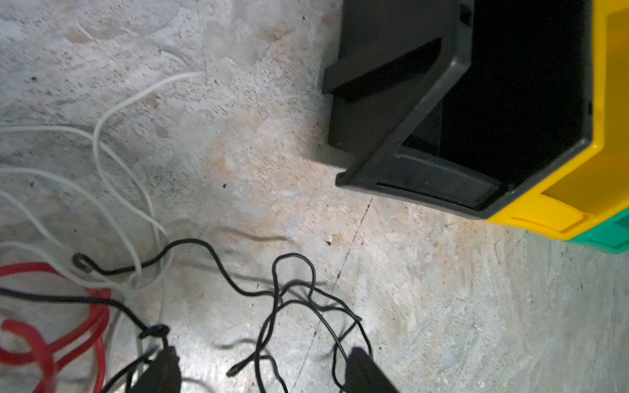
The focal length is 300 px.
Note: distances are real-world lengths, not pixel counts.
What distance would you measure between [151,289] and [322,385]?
4.33 inches

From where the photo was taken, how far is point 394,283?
21.3cm

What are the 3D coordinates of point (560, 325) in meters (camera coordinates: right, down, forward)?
(0.242, 0.121, 0.360)

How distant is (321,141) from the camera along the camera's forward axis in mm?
177

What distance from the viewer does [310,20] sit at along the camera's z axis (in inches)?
6.81

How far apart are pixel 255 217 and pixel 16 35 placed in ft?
0.38

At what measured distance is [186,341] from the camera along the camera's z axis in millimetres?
130

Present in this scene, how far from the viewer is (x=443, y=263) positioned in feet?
0.80

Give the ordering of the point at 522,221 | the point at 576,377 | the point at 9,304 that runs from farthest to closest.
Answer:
the point at 576,377
the point at 522,221
the point at 9,304

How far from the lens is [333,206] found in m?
0.18

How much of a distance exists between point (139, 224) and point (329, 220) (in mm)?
102

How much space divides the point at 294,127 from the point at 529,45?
14.9cm

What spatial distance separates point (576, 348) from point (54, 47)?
1.665 feet

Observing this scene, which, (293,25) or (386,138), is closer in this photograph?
(386,138)

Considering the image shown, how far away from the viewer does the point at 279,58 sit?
0.16 metres

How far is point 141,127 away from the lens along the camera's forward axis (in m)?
0.12

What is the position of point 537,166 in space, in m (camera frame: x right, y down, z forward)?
(0.119, -0.016, 0.191)

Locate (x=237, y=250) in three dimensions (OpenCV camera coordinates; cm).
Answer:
(-3.8, 2.5, 14.5)

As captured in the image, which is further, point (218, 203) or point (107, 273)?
point (218, 203)

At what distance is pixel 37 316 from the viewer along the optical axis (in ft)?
0.32

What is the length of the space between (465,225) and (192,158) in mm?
217

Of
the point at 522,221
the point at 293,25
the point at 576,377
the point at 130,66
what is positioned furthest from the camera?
the point at 576,377
